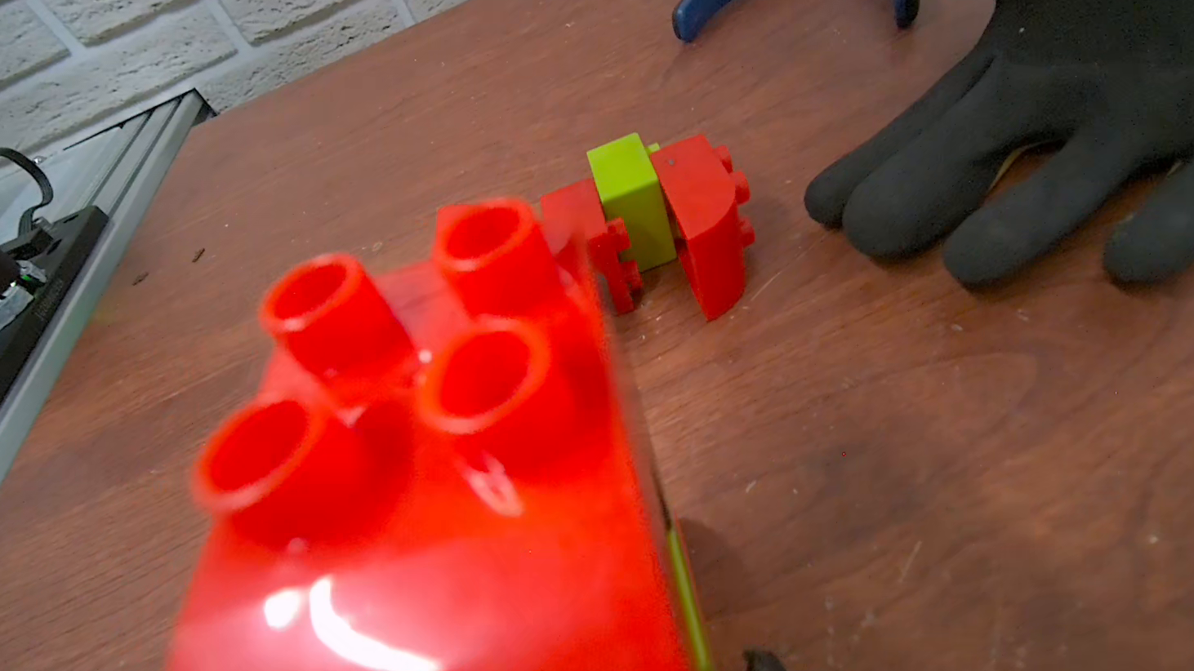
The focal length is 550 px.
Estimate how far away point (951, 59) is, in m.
0.217
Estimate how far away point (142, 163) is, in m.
0.425
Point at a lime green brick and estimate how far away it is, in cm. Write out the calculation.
Position in the image: (622, 166)
Endpoints: (613, 141), (654, 266)
Apparent size = √((654 - 613)² + (266 - 141)²) = 132 px
True size ≈ 4.2 cm
Distance = focal length · true size / apparent size = 550 · 4.2 / 132 = 17.5 cm
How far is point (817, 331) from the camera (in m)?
0.154
